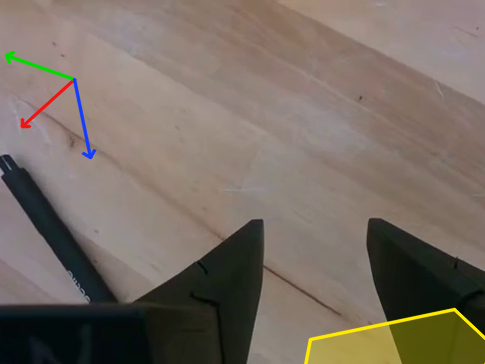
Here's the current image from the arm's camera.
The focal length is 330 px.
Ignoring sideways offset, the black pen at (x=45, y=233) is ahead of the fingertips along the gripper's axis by 0.043 m.
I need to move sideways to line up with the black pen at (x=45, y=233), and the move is 0.129 m to the left.
